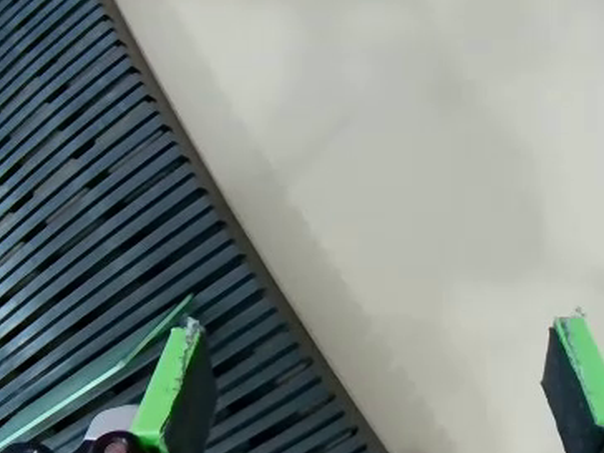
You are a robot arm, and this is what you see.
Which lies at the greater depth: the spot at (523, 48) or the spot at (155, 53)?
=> The spot at (155, 53) is deeper.
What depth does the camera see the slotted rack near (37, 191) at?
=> Looks like 10 in.
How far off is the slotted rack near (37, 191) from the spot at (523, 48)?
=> About 9 in apart.
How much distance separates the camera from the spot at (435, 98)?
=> About 9 in from the camera.
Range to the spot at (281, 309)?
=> About 9 in from the camera.
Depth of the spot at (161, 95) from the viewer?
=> It's roughly 11 in from the lens.
